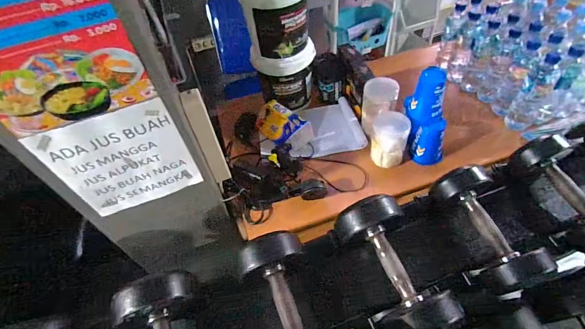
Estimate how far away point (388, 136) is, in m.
0.806
